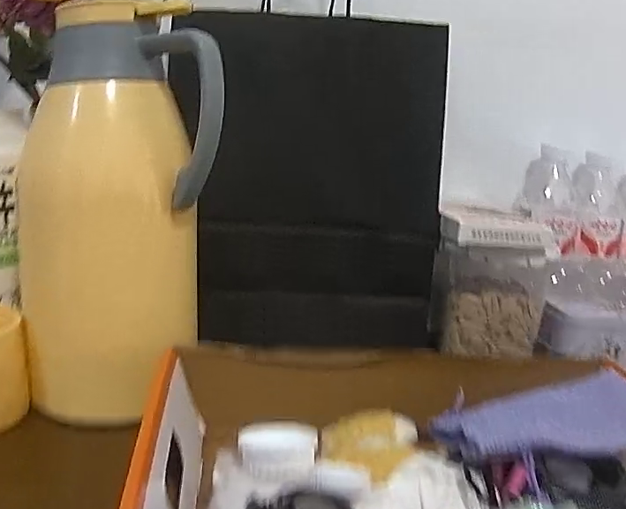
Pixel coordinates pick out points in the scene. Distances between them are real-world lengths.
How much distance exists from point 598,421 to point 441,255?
0.991ft

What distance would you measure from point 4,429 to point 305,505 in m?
0.272

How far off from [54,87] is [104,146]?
0.065m

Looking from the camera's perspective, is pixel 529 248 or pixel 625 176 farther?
pixel 625 176

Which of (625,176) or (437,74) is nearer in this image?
(437,74)

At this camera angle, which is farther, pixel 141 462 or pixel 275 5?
pixel 275 5

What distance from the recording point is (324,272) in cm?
61.6

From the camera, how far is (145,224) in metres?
0.450

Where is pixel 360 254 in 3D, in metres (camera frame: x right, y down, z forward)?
(0.044, 0.000, 0.616)

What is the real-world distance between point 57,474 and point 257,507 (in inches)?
6.86

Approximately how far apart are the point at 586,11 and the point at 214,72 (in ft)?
1.672

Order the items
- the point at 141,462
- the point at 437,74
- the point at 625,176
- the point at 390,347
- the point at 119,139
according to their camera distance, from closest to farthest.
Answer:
the point at 141,462
the point at 119,139
the point at 437,74
the point at 390,347
the point at 625,176

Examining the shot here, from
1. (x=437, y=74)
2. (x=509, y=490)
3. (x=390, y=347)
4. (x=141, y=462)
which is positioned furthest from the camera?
(x=390, y=347)

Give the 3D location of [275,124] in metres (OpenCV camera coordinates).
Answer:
(-0.033, -0.119, 0.595)

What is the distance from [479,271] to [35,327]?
1.307 feet

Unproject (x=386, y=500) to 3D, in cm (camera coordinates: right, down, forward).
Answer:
(3.6, 11.5, 29.5)

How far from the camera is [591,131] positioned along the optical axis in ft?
2.418

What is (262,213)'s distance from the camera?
0.606 m

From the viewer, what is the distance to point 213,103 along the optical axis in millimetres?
434

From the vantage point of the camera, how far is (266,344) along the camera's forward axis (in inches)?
24.40

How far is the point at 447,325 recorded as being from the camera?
63.5 centimetres

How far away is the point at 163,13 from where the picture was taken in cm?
45.0

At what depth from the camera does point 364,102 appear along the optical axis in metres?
0.593
